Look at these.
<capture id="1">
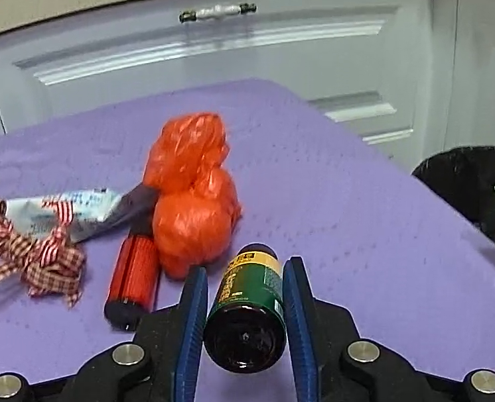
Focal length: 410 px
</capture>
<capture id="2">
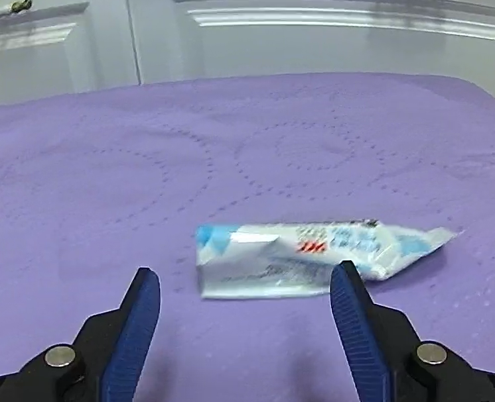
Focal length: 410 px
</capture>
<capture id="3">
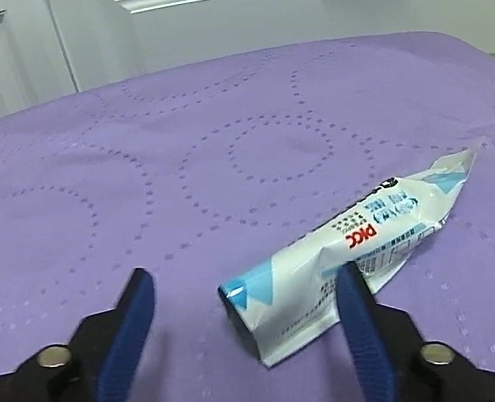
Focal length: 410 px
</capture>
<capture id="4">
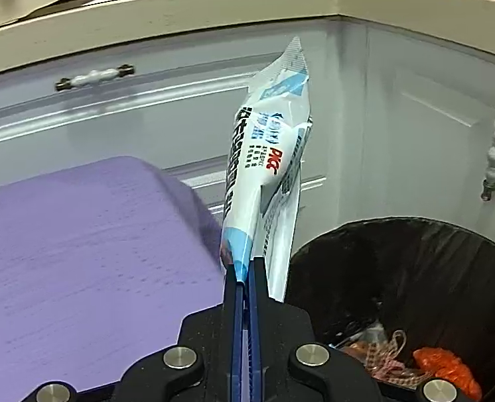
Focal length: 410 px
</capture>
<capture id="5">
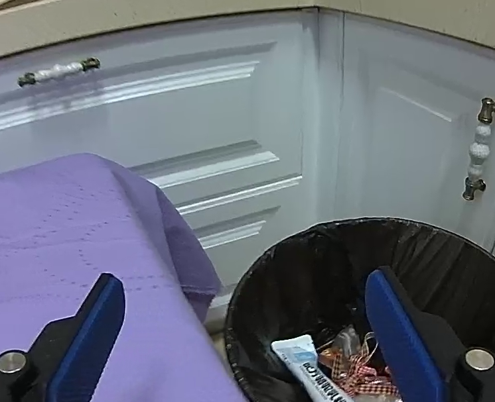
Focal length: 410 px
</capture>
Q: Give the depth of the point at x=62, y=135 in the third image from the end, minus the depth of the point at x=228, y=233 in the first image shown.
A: 57 mm
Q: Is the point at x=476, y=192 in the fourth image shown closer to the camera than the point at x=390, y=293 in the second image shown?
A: no
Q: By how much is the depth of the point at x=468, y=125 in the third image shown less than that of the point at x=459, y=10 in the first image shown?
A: 374 mm
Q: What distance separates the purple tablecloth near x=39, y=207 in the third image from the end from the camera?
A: 213 mm
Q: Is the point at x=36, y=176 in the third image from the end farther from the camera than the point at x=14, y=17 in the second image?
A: no
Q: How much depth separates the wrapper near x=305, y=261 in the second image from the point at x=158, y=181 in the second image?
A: 83 mm
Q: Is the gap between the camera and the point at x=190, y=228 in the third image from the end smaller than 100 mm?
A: no
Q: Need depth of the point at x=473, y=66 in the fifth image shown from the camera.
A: 373 mm
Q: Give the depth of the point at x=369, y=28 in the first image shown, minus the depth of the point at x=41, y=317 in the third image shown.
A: 495 mm
